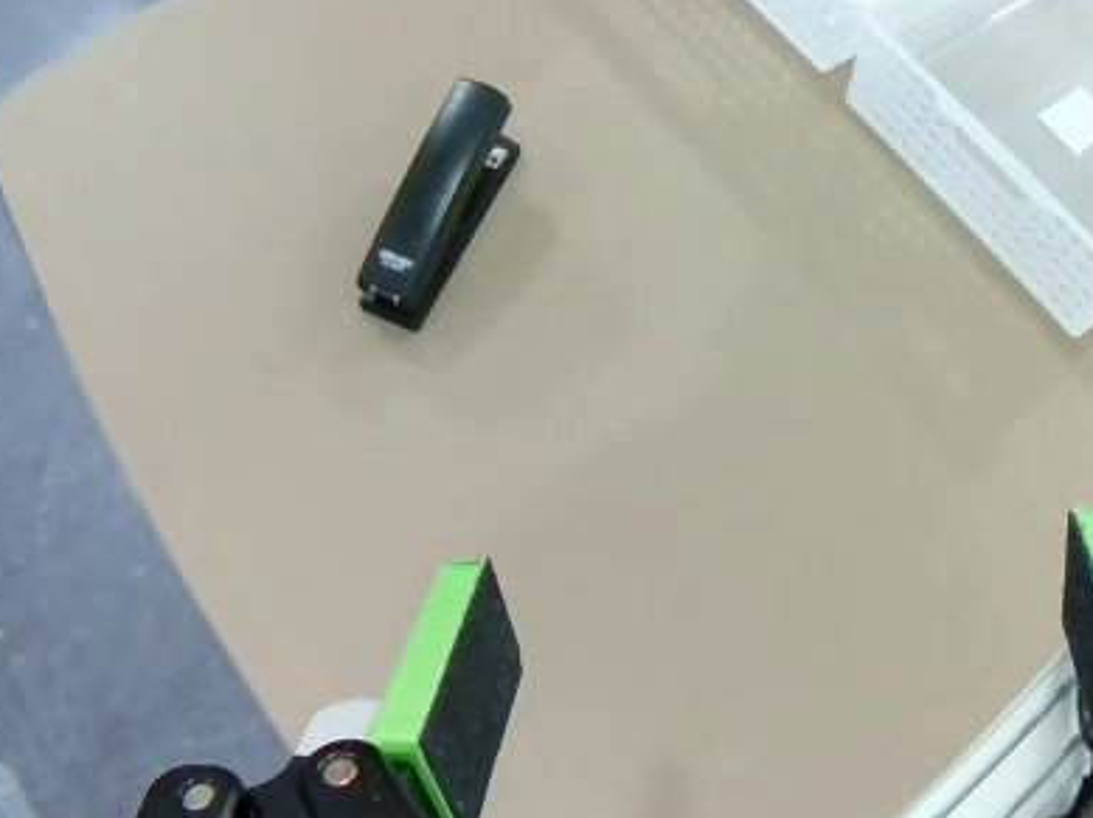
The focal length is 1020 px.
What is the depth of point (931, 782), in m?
0.41
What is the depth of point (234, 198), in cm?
49.9
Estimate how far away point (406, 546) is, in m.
0.43
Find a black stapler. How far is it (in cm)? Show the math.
Position in the image: (462, 164)
Endpoints: (382, 315), (499, 94)
Apparent span = √((499 − 382)² + (315 − 94)²) = 250 px
Physical span ≈ 11.9 cm
Distance = focal length × physical span ÷ apparent span = 1020 × 11.9 ÷ 250 = 48.6 cm
